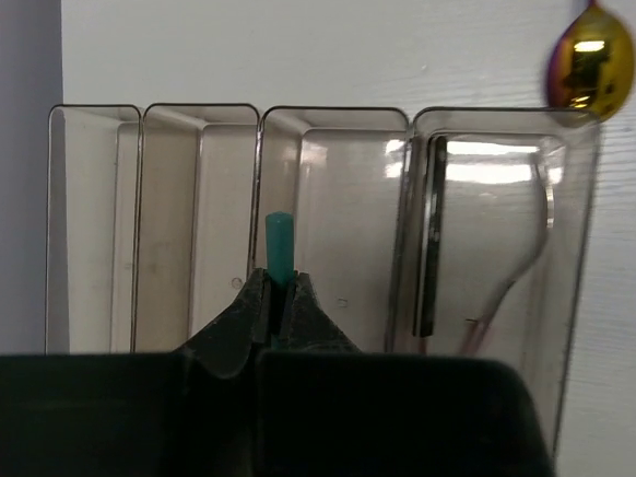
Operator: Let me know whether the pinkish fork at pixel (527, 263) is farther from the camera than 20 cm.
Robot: yep
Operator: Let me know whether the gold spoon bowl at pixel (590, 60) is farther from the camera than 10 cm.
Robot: yep
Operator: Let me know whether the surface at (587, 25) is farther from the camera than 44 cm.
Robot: nope
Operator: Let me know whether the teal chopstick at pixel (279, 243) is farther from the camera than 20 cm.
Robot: nope
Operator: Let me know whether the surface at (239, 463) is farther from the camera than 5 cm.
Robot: yep
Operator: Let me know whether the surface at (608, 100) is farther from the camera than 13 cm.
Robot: yep
